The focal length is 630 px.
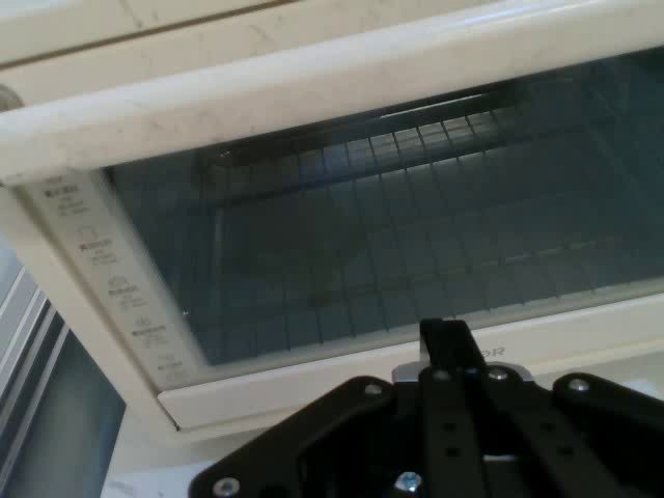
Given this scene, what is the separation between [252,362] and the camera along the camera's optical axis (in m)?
0.393

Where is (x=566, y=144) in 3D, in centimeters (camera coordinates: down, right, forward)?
(-8.7, 19.6, 53.0)

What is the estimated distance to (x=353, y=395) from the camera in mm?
133

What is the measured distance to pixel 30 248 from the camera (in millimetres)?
299

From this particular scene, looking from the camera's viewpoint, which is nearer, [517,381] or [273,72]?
[517,381]

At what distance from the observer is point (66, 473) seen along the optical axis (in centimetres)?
63.9

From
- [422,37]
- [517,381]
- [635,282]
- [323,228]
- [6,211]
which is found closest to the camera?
[517,381]

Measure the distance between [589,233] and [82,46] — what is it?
0.366m

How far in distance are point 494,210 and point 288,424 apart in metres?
0.408

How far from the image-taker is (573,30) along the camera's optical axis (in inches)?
7.78

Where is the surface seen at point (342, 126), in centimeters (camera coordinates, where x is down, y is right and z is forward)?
(-11.9, 1.0, 61.2)

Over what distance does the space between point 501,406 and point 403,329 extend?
278 millimetres

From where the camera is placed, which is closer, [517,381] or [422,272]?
[517,381]

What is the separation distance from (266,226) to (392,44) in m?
0.345

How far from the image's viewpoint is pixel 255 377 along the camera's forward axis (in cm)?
39.2

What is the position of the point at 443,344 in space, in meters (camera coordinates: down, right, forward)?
(0.025, 0.028, 0.160)

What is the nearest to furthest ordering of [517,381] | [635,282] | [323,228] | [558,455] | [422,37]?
[558,455] → [517,381] → [422,37] → [635,282] → [323,228]

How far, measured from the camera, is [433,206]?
0.517 m

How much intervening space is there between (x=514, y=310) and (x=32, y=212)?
10.83 inches

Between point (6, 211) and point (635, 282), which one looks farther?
point (635, 282)

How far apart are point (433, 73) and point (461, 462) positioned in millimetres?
134

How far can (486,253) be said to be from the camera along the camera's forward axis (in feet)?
1.536

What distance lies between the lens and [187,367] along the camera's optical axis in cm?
38.1
